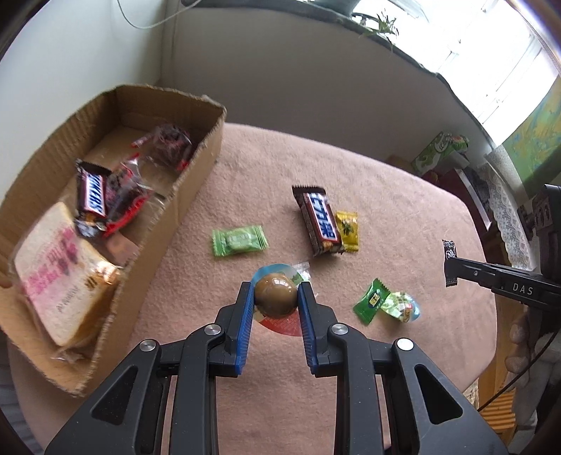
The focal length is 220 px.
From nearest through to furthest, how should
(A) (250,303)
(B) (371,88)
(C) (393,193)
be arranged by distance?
(A) (250,303), (C) (393,193), (B) (371,88)

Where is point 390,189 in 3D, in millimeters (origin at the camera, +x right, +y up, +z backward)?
(178, 62, -318)

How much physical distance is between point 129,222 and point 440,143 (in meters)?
1.13

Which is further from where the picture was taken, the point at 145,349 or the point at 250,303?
the point at 250,303

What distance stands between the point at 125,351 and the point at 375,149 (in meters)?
1.05

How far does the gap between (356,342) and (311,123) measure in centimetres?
83.1

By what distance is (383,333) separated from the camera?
20.0cm

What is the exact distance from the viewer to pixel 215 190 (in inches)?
8.52

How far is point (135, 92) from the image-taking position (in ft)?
0.59

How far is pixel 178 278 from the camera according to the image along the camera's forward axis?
16.6cm

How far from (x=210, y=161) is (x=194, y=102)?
0.226ft

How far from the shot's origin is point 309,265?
0.689ft

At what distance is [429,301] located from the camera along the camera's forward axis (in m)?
0.24

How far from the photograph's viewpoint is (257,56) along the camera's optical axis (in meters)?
0.51

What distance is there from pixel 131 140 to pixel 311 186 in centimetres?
22.7

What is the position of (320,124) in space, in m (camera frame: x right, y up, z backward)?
(0.158, 0.400, -0.772)

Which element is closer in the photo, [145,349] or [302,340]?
[145,349]

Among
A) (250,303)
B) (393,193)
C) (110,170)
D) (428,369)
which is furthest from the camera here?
(393,193)

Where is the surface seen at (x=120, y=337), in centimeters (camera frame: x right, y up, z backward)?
(-10.7, -7.4, -10.3)

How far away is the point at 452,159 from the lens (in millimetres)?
735

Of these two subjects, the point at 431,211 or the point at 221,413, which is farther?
the point at 431,211

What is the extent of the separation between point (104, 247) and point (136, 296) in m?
0.06

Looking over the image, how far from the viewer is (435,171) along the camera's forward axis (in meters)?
0.82
